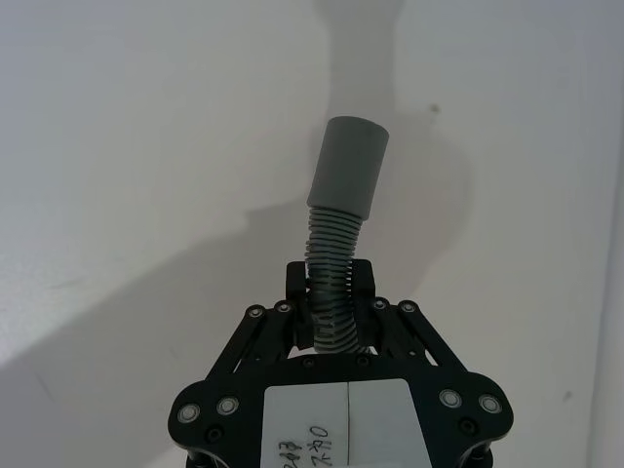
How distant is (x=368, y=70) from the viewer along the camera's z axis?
18.8 cm

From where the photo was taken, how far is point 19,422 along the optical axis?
0.176 m

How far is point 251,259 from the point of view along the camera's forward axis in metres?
0.196

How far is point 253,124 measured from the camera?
0.186 meters

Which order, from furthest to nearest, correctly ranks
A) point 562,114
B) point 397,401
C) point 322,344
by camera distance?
1. point 562,114
2. point 322,344
3. point 397,401

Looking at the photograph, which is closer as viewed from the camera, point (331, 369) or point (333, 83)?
point (331, 369)

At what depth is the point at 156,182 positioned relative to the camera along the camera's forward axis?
0.598 ft

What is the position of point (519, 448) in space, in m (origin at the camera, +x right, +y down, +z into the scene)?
(0.134, 0.140, 0.247)

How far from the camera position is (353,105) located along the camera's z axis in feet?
0.622

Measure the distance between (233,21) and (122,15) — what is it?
0.048m

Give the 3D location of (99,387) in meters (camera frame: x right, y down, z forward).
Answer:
(-0.104, 0.075, 0.185)

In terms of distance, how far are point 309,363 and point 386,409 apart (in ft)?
0.092

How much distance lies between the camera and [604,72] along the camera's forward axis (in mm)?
219

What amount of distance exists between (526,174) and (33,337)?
0.269 meters

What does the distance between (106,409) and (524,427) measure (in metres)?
0.248

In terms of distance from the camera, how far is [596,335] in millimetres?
250

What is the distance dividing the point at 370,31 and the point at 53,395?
231 mm

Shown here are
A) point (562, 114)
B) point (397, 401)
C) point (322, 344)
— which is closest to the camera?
point (397, 401)

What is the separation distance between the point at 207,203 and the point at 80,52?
0.086 m

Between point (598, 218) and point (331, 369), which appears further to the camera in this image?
point (598, 218)

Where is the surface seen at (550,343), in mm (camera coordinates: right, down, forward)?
(151, 70, 243)

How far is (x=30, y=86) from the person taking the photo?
0.167m
